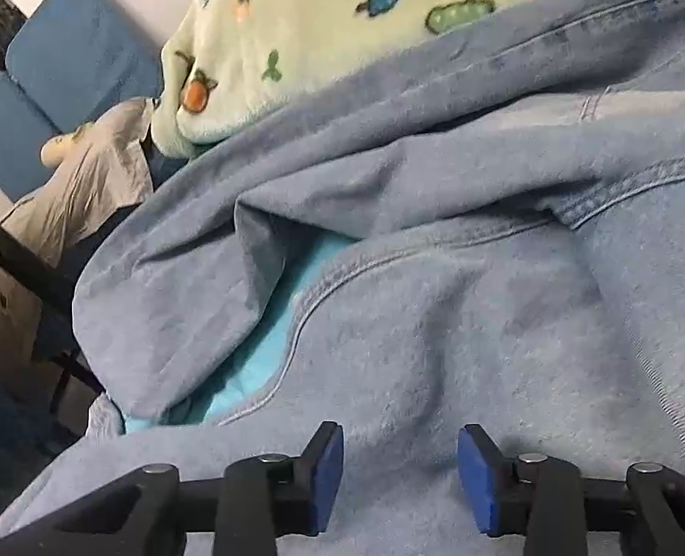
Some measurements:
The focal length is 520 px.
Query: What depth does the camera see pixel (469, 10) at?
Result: approximately 0.45 meters
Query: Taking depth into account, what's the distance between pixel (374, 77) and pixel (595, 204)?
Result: approximately 0.21 meters
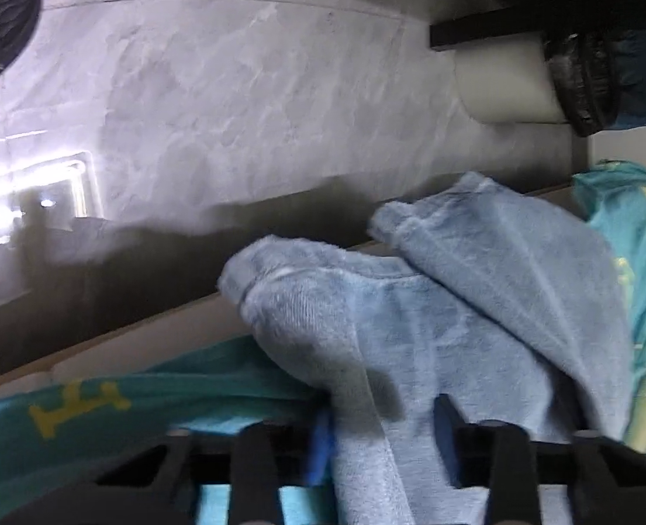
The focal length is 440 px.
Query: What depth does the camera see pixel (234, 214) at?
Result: approximately 0.55 meters
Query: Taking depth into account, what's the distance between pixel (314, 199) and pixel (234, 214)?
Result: approximately 0.13 meters
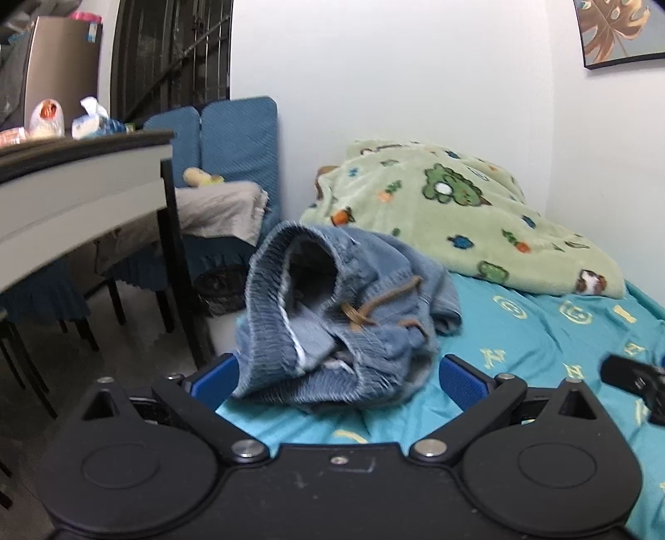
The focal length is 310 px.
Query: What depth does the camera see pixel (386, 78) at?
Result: approximately 1.05 meters
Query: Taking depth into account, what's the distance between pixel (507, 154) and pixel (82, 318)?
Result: approximately 1.85 meters
